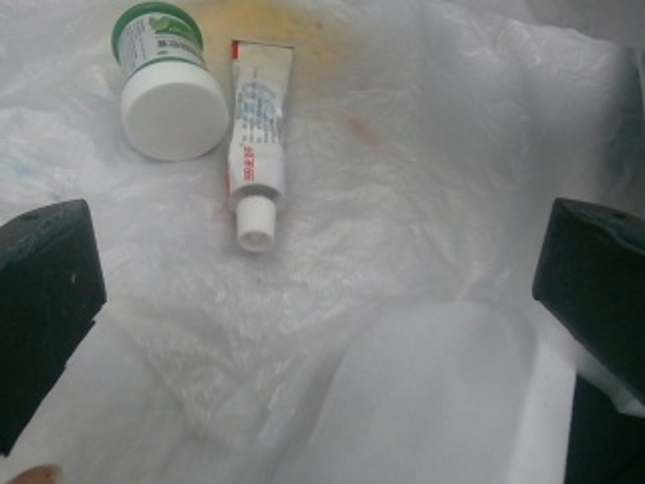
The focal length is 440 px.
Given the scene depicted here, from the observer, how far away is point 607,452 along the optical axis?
153mm

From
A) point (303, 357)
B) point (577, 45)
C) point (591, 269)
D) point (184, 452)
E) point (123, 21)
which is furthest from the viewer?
point (577, 45)

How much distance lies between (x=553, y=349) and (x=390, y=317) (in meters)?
0.065

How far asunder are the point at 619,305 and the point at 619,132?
0.232m

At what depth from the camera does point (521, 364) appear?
16.5cm

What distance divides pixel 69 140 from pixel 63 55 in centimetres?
4.8

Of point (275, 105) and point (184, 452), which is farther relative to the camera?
point (275, 105)

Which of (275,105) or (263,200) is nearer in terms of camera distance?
(263,200)

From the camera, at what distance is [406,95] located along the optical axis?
238 millimetres

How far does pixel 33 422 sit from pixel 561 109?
0.291m

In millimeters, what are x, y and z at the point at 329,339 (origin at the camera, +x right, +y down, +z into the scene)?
(2, 34, 155)

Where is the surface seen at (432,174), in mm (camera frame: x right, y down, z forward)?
(52, -32, 210)

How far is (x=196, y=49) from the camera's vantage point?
181mm

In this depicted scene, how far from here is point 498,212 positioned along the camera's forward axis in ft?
0.677

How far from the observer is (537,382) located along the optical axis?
0.163m

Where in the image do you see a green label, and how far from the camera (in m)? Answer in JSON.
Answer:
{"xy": [172, 27], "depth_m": 0.179}

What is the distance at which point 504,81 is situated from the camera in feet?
0.867

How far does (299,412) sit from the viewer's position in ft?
0.457
